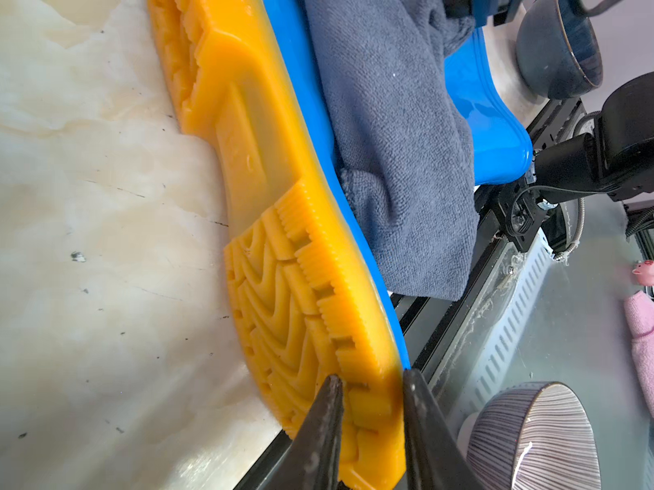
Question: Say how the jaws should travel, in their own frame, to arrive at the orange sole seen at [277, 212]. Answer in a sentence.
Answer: Using the gripper's own axes, the move from the fingertips to the orange sole seen at [277, 212] is 3.1 centimeters to the left, 5.2 centimeters up and 2.5 centimeters forward.

